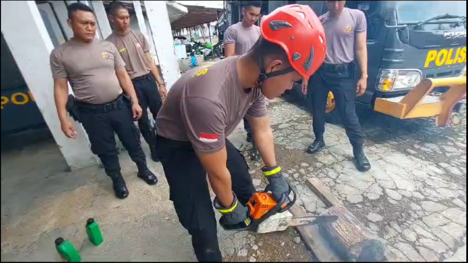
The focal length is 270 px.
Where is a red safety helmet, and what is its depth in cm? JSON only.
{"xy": [296, 38], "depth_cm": 89.3}
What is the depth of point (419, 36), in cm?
103.8
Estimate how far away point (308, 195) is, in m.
1.885
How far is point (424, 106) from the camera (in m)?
1.016
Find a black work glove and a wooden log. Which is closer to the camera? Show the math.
Black work glove: at (231, 212), depth ≈ 128.6 cm
Wooden log: at (352, 237), depth ≈ 112.6 cm
Compare the depths: 112.6 < 128.6
Answer: wooden log
